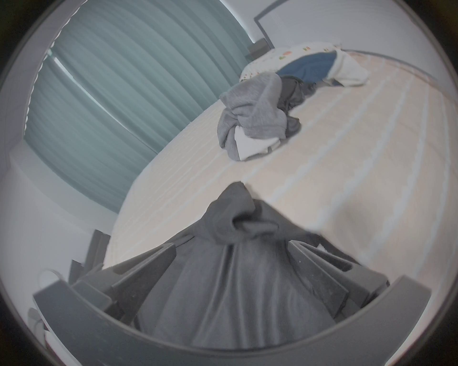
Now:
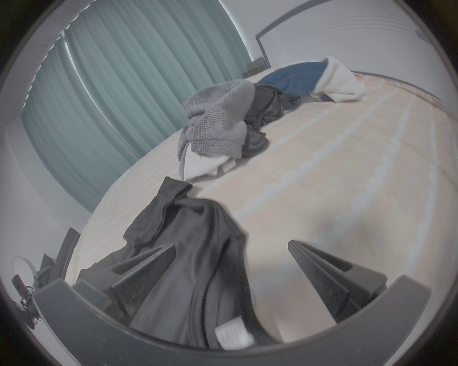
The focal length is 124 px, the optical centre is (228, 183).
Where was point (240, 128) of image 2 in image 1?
[282, 115]
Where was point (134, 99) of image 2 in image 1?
[142, 97]
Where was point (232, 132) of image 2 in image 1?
[279, 119]
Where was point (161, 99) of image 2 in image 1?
[169, 93]
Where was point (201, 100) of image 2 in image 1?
[241, 93]
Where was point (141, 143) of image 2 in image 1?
[156, 138]
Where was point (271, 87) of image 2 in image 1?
[293, 78]
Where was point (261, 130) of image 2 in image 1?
[291, 114]
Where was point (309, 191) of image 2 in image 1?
[337, 156]
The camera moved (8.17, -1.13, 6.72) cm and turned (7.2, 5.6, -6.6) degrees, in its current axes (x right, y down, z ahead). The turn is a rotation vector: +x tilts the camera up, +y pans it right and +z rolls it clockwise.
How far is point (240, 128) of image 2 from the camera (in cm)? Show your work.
In image 1: (282, 115)
Lens distortion: too large to triangulate
Depth ≈ 17.7 cm
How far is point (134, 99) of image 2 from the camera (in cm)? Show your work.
In image 1: (142, 97)
Lens distortion: too large to triangulate
Depth ≈ 92.4 cm
